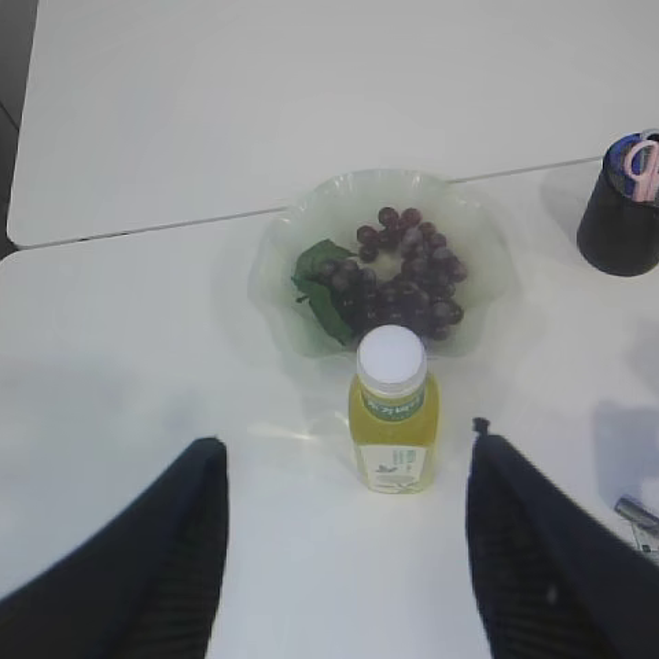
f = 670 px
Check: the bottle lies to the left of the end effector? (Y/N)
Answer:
N.
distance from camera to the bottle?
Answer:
About 39.6 cm.
